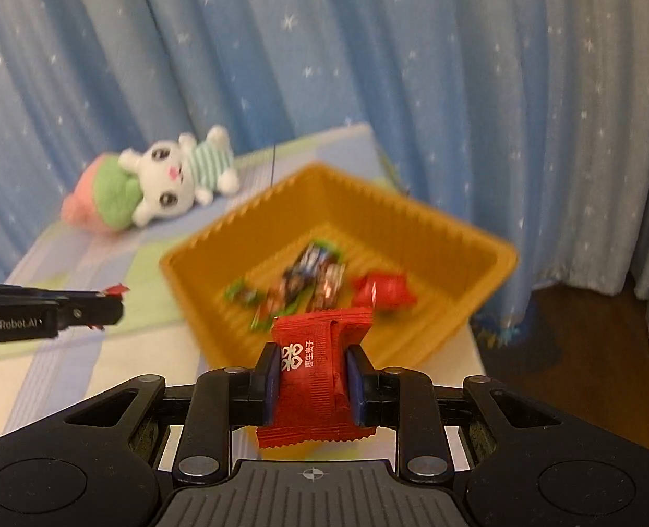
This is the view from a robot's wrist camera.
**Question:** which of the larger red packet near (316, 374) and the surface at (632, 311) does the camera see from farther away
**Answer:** the surface at (632, 311)

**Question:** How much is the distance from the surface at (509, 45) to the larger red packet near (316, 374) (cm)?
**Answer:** 73.0 cm

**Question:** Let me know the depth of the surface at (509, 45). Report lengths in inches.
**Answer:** 23.2 in

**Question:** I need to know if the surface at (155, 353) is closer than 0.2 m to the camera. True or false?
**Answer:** false

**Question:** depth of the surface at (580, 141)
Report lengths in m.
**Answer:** 0.842 m

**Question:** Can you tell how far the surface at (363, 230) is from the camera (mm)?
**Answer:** 396 mm

